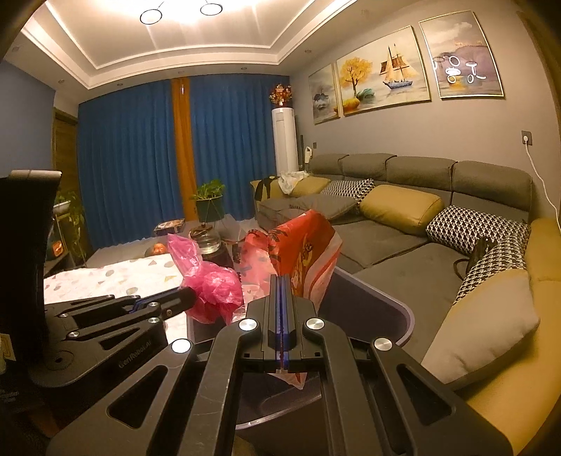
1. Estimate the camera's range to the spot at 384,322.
About 22.1 centimeters
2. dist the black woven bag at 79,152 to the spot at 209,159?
Black woven bag not found
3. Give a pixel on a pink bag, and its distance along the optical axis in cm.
210,284, 16.7 centimeters
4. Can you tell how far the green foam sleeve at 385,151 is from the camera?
No green foam sleeve visible
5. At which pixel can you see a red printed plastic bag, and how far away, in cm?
301,256, 15.7 centimeters
